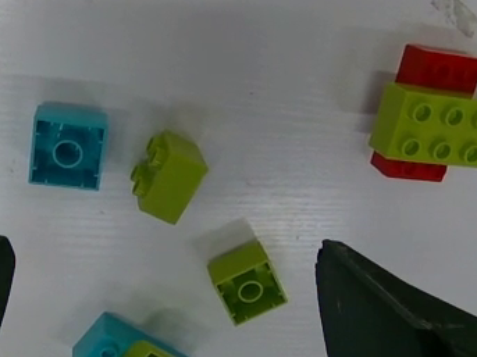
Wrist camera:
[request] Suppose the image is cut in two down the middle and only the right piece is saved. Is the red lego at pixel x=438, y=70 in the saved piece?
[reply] yes
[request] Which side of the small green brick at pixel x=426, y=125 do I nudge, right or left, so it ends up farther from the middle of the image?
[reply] left
